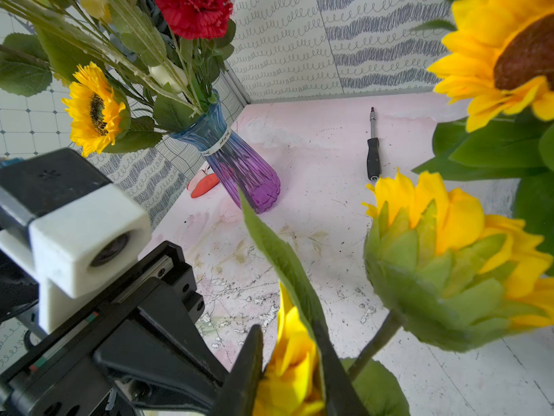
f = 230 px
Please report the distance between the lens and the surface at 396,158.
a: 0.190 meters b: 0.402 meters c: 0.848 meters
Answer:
b: 0.402 meters
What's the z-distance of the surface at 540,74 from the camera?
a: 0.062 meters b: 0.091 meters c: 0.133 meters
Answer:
b: 0.091 meters
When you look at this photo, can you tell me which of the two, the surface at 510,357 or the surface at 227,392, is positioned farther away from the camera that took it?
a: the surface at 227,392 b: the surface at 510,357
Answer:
b: the surface at 510,357
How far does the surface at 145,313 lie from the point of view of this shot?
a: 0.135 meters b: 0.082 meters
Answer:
a: 0.135 meters
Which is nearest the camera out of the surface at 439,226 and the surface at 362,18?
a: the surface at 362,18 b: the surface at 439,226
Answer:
b: the surface at 439,226
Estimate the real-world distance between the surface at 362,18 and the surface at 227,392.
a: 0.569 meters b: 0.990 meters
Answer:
a: 0.569 meters
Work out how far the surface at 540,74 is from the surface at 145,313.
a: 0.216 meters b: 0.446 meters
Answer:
a: 0.216 meters
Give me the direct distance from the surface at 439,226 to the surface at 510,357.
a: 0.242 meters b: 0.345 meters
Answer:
a: 0.242 meters
